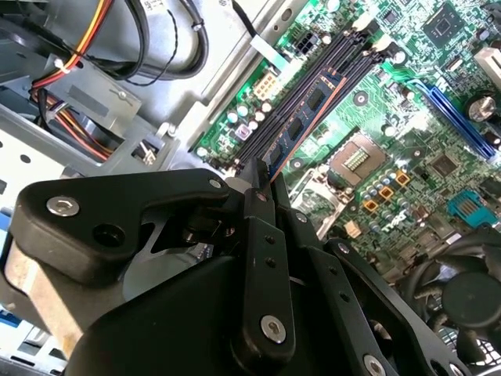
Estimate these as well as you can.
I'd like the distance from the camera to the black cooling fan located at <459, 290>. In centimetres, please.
24 centimeters
